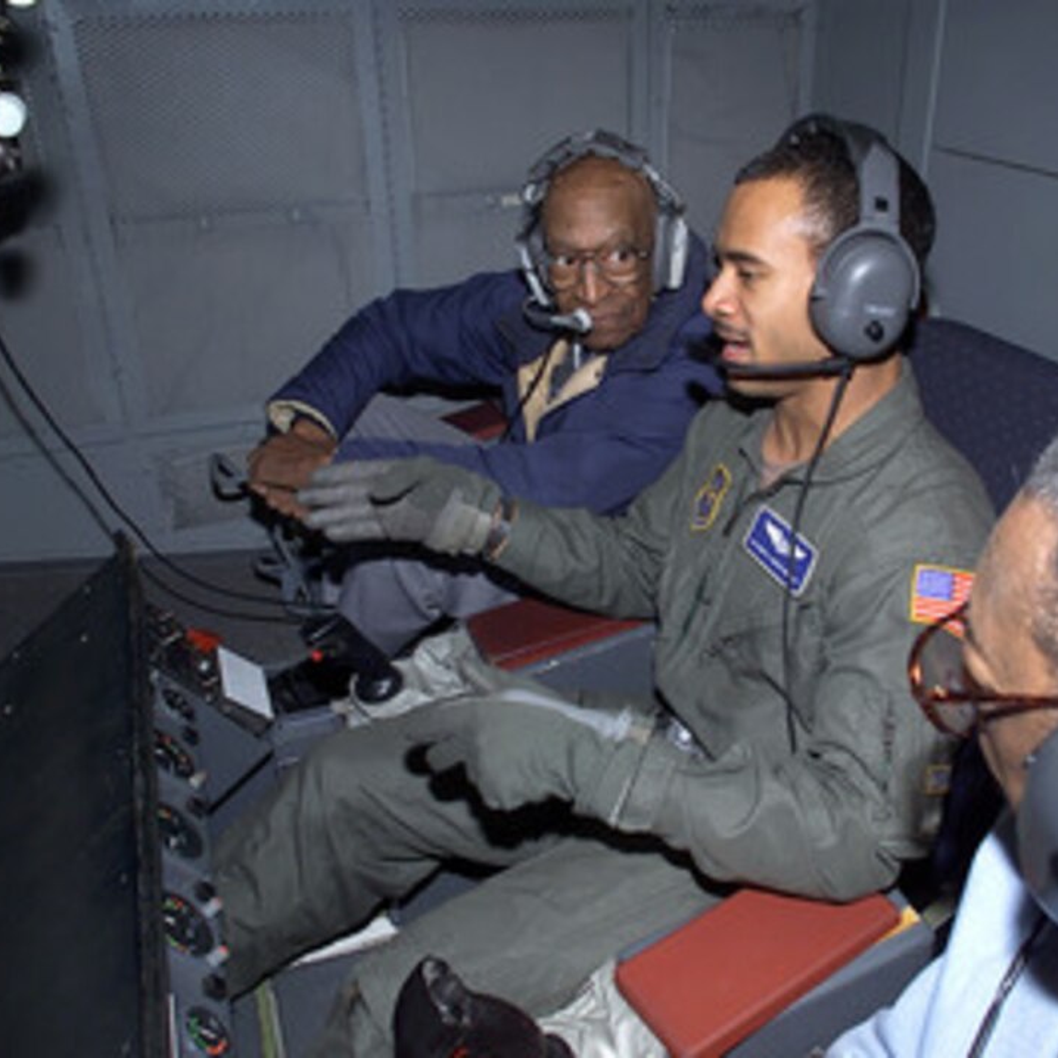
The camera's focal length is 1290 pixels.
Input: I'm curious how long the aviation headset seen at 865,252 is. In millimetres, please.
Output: 201
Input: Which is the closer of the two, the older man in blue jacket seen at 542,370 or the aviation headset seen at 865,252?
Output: aviation headset
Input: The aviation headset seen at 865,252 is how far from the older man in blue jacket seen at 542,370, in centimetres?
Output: 69.4
